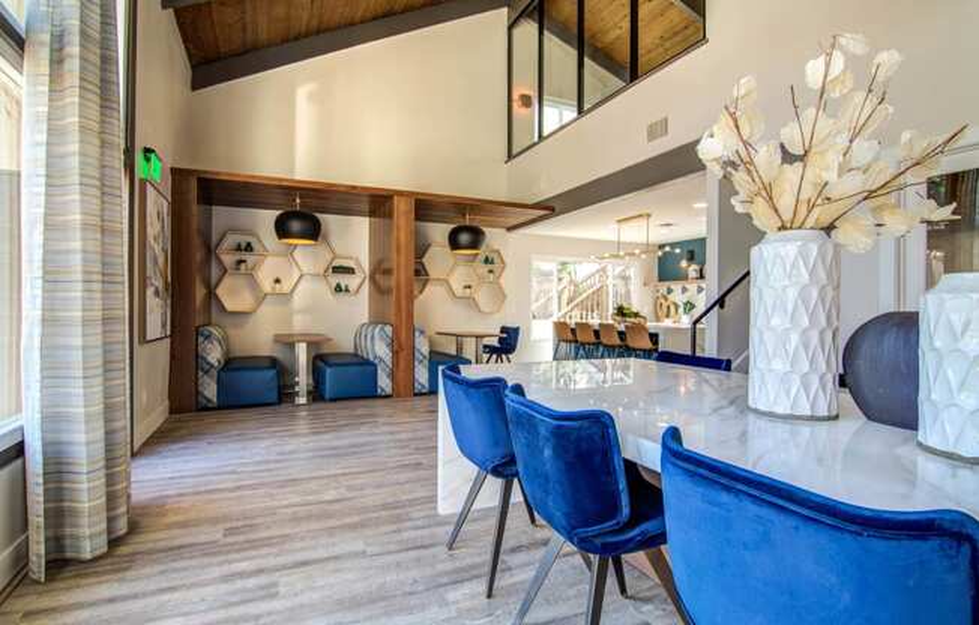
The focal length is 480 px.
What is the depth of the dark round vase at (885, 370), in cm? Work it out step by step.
Edge pixels: (886, 312), (885, 425)
Actual size ≈ 28.0 cm
Apparent size = √((886 − 885)² + (425 − 312)²) = 113 px
Depth = focal length × actual size / apparent size = 480 × 28.0 / 113 = 118.9 cm
